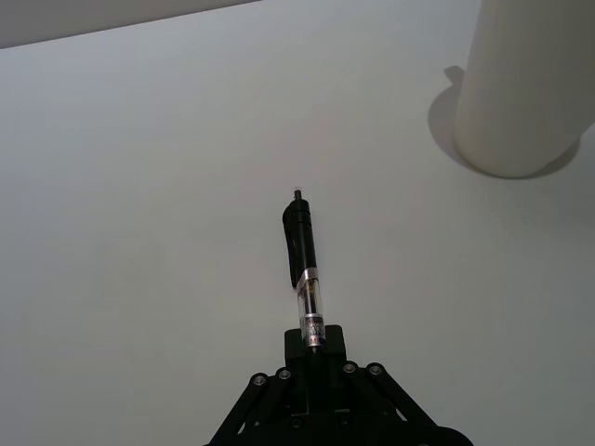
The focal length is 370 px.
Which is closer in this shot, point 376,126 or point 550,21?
point 550,21

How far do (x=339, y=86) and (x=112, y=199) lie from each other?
163mm

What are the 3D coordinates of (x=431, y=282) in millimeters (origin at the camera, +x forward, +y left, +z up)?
(179, -65, -32)

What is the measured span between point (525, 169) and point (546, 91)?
5.7cm

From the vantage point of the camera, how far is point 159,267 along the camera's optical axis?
0.628ft

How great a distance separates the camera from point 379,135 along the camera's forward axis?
228 millimetres

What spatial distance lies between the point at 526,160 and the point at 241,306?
17.2 centimetres

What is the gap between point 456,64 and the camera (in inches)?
10.23

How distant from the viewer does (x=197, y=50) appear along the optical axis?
27.7 cm

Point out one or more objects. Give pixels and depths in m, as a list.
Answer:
- pen (302, 255): 0.181 m

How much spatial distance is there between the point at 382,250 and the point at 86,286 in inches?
6.04

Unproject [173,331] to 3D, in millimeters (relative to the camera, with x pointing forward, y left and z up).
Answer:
(178, 61, -55)

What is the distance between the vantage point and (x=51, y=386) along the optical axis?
0.17 metres

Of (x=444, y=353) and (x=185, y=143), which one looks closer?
(x=444, y=353)

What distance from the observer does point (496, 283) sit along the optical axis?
177mm

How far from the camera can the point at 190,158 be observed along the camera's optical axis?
0.23 m

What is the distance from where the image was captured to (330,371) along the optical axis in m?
0.15

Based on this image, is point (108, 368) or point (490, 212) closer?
point (108, 368)
